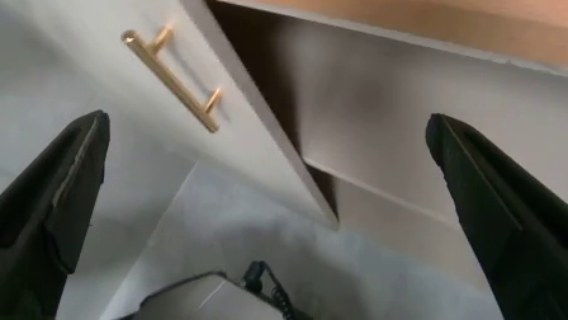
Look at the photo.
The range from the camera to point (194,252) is 103 cm.
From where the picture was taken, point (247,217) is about 101 cm away.
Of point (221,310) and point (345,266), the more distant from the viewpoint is point (345,266).
